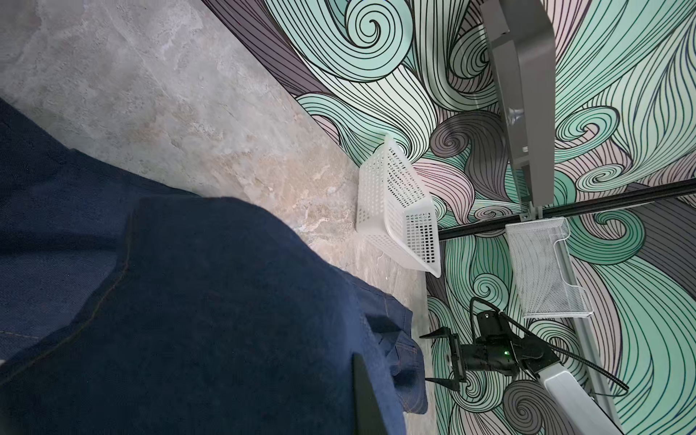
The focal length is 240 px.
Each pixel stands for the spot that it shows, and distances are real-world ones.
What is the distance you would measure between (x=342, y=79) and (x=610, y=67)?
0.50m

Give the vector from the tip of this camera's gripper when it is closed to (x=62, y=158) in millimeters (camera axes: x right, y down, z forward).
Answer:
(-238, -101, 110)

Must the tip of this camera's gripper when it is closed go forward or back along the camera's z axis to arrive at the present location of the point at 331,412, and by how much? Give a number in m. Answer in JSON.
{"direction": "back", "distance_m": 0.031}

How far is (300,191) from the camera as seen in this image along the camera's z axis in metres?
0.46

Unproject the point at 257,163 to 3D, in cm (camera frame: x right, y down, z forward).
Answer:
(-13.7, -8.6, 38.9)

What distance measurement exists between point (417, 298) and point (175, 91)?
0.79m

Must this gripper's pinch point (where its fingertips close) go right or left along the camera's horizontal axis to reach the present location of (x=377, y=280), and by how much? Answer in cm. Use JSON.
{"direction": "right", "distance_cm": 8.6}

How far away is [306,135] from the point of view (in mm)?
504

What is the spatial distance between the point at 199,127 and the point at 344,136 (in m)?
0.36

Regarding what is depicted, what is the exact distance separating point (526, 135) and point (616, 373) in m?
0.72

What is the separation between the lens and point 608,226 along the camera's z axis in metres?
0.75

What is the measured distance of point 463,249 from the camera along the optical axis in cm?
95.7

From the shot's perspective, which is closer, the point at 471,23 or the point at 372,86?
the point at 471,23

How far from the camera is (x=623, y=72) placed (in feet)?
1.50

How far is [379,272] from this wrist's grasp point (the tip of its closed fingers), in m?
0.55

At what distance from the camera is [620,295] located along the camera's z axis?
2.259ft

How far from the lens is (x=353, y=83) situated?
505 millimetres

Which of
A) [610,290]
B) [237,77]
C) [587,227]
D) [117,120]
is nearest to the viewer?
[117,120]

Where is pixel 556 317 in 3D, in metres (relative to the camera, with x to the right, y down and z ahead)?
(0.629, 0.264, 0.716)

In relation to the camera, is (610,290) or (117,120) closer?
(117,120)

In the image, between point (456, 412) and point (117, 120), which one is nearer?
point (117, 120)

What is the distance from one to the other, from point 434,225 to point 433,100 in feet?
1.25

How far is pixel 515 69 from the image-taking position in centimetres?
32.0

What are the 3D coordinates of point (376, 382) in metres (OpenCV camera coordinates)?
(0.013, 0.059, 0.095)

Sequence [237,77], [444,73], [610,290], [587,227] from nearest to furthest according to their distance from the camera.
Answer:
1. [237,77]
2. [444,73]
3. [610,290]
4. [587,227]

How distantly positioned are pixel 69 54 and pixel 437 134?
62.8cm

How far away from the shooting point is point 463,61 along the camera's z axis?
46.3 centimetres
